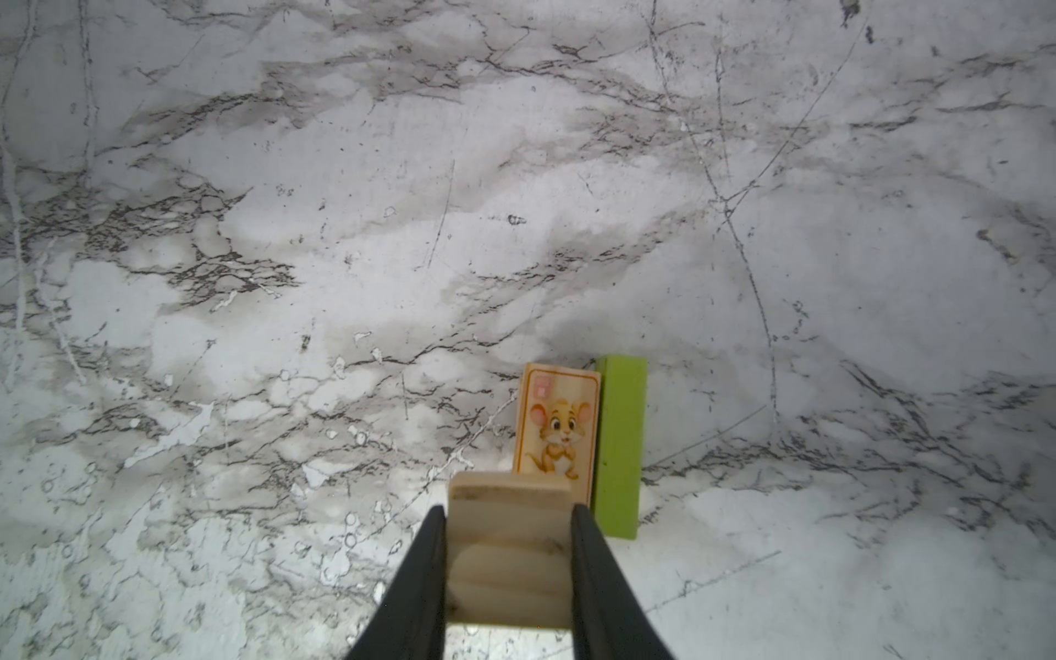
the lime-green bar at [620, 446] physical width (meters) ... 0.016
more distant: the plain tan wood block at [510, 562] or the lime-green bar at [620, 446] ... lime-green bar
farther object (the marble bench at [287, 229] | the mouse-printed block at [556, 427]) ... marble bench
